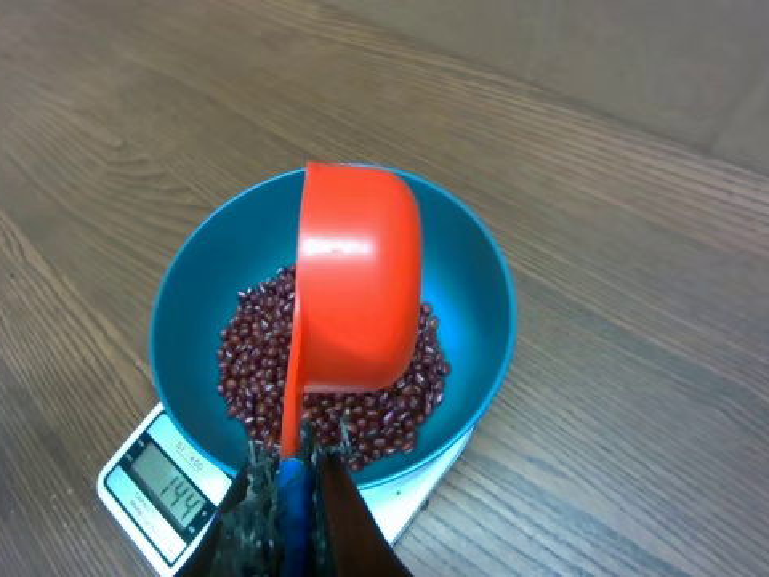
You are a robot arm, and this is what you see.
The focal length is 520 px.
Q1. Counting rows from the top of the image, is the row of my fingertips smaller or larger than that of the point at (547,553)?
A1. smaller

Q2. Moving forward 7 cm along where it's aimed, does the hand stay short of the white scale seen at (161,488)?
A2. yes

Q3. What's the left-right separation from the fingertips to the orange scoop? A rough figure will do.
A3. right: 1 cm

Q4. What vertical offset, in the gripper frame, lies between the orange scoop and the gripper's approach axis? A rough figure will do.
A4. up: 4 cm

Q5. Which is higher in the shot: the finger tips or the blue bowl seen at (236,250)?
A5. the blue bowl seen at (236,250)

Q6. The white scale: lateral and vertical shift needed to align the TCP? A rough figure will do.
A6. left: 9 cm, down: 16 cm

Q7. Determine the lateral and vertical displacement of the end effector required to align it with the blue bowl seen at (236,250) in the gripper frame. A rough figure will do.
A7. left: 4 cm, down: 3 cm

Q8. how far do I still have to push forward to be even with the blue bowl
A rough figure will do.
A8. 21 cm

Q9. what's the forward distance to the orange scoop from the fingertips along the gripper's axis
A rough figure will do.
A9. 3 cm

